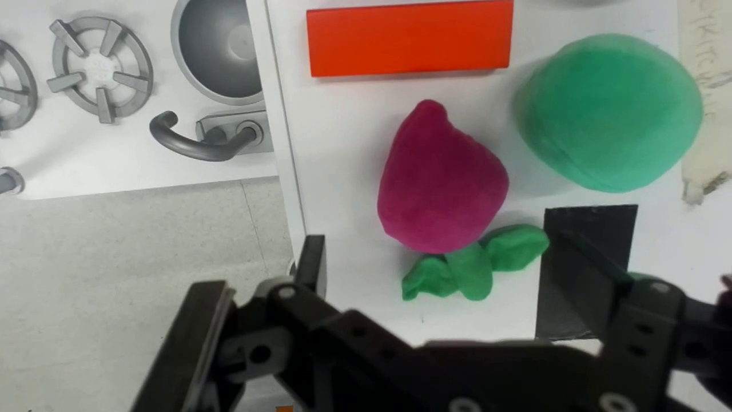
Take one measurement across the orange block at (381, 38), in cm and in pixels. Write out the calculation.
True size ≈ 9.0 cm
Endpoints: (308, 42), (511, 33)
Size in pixels = √((511 - 308)² + (42 - 33)²) = 203 px
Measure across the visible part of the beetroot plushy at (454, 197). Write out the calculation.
True size ≈ 6.2 cm
Endpoints: (392, 236), (504, 168)
Size in pixels = √((504 - 392)² + (236 - 168)²) = 131 px
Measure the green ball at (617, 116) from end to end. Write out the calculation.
True size ≈ 6.4 cm
Endpoints: (550, 59), (673, 165)
Size in pixels = √((673 - 550)² + (165 - 59)²) = 162 px
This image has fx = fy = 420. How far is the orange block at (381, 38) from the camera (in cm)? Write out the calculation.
Distance = focal length × true size / size in pixels = 420 × 9.0 / 203 = 18.6 cm
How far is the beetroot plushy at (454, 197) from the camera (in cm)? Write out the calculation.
Distance = focal length × true size / size in pixels = 420 × 6.2 / 131 = 19.9 cm
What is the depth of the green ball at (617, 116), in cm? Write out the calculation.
Distance = focal length × true size / size in pixels = 420 × 6.4 / 162 = 16.6 cm
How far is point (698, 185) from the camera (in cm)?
22.2
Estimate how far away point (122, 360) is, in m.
1.331
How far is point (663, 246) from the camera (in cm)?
23.3
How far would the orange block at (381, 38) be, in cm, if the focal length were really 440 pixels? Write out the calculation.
Distance = focal length × true size / size in pixels = 440 × 9.0 / 203 = 19.5 cm
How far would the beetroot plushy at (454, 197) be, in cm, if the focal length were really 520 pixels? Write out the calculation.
Distance = focal length × true size / size in pixels = 520 × 6.2 / 131 = 24.6 cm
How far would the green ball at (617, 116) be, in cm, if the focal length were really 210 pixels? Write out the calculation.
Distance = focal length × true size / size in pixels = 210 × 6.4 / 162 = 8.3 cm
